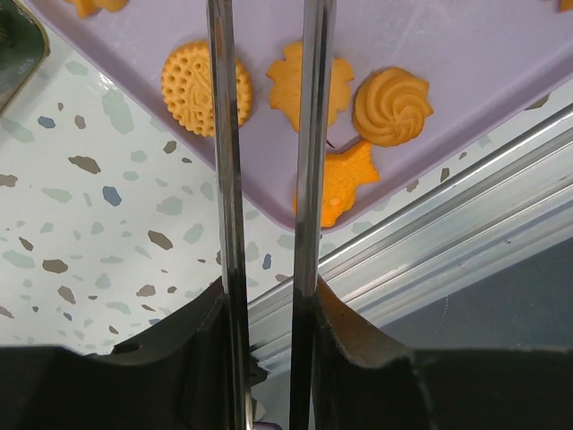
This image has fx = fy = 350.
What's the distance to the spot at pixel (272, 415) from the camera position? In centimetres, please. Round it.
It's 41cm away.
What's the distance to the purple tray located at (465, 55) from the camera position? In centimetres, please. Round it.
It's 17cm away.
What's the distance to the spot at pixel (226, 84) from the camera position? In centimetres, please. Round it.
It's 10cm away.
